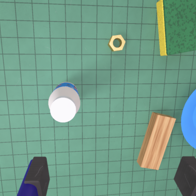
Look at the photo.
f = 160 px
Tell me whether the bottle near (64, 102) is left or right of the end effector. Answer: left
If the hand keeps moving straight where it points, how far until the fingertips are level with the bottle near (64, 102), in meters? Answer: about 0.09 m
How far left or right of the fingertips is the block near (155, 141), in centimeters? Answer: right 12 cm
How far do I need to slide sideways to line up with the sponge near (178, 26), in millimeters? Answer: right 141 mm
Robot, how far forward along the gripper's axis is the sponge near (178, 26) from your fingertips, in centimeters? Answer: about 23 cm
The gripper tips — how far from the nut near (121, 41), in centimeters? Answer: about 24 cm
